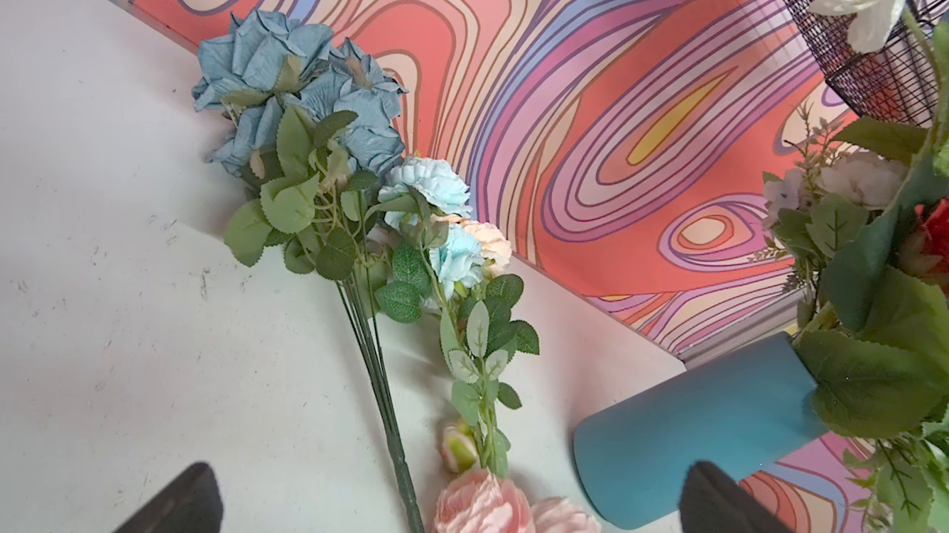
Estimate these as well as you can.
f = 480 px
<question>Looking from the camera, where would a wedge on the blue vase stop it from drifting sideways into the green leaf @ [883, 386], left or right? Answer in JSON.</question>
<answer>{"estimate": "right"}</answer>
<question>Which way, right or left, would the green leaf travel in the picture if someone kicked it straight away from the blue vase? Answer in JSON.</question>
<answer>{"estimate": "right"}</answer>
